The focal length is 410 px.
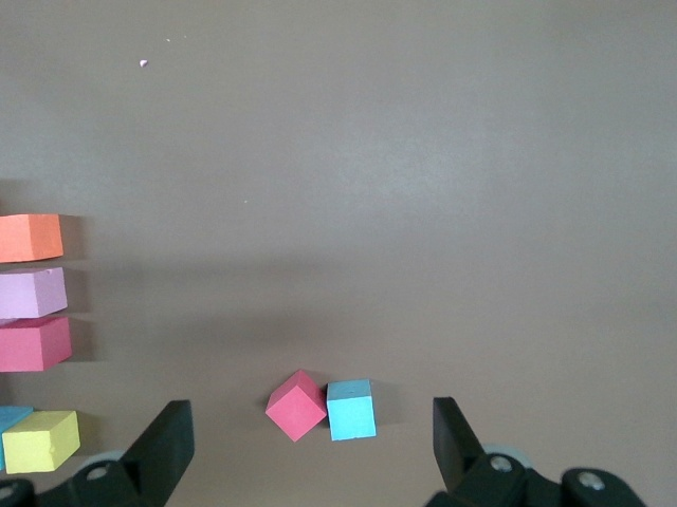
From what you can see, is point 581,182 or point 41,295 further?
point 581,182

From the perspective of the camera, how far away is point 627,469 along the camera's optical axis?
628 mm

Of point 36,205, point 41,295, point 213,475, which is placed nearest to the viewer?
point 41,295

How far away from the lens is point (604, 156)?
571 mm

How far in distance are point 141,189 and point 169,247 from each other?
90mm

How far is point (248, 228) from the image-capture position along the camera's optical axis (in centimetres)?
57.8

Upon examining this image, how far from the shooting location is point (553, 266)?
23.19 inches

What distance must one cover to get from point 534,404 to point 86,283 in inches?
26.99

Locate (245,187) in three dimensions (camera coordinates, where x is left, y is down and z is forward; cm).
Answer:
(13.3, -9.5, 57.1)

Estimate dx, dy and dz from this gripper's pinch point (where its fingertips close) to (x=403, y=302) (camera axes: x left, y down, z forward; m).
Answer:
(-0.101, 0.009, 0.429)

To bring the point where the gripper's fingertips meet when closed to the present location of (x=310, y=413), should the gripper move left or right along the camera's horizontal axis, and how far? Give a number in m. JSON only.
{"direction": "left", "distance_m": 0.030}

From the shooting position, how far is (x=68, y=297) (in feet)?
1.93

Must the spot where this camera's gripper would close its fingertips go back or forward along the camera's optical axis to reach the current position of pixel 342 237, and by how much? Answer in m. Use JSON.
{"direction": "forward", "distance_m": 0.417}

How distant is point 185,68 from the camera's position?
0.55 m

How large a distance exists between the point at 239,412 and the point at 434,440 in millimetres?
520

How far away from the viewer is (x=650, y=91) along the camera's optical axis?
56.0cm

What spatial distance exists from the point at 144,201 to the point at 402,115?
0.38 metres

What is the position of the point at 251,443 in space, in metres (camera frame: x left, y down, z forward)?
(0.136, 0.285, 0.616)

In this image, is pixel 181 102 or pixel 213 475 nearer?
pixel 181 102

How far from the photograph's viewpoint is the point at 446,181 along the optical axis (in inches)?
22.57

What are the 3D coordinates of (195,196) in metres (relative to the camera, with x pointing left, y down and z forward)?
(0.204, -0.082, 0.572)

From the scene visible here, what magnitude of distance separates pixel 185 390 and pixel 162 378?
38 mm

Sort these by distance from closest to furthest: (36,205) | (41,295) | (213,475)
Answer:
(41,295) < (36,205) < (213,475)

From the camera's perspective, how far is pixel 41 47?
0.55 metres

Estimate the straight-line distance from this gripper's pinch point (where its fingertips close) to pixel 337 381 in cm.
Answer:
46.0

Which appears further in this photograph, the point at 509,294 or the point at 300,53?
the point at 509,294

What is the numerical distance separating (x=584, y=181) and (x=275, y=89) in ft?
1.48
